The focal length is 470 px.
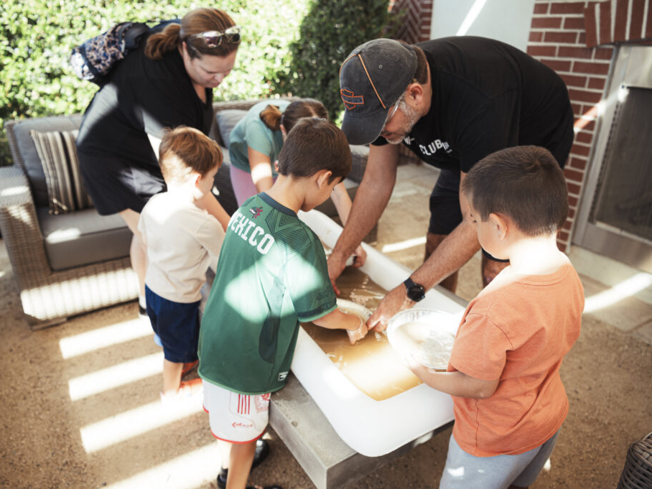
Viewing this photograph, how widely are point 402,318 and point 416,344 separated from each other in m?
0.09

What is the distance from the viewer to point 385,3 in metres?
4.70

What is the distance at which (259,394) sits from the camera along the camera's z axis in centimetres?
135

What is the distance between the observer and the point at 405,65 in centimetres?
139

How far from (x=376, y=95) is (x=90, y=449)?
171cm

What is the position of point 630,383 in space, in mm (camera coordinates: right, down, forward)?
(1430, 652, 2239)

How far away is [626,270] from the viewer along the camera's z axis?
310cm

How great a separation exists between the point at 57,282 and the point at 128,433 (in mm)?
1007

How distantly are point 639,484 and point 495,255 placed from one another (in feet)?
2.14

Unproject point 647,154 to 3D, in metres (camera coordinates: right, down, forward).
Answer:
(2.02, -0.56, 2.99)

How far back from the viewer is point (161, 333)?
6.16 feet

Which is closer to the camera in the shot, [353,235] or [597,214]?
[353,235]

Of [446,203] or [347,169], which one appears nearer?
[347,169]

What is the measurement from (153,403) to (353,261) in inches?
42.6

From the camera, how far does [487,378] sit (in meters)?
1.01

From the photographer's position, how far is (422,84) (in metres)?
1.48

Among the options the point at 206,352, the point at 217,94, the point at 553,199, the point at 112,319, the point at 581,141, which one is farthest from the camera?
the point at 217,94

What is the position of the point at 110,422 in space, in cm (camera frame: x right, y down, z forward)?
(-91, 75, 195)

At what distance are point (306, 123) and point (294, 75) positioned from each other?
4.09 metres

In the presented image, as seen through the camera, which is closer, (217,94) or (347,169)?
(347,169)

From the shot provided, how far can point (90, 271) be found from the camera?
2.53 metres

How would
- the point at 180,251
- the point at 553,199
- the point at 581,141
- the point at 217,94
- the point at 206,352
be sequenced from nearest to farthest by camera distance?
the point at 553,199 < the point at 206,352 < the point at 180,251 < the point at 581,141 < the point at 217,94

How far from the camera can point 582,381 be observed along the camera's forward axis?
2.23 m
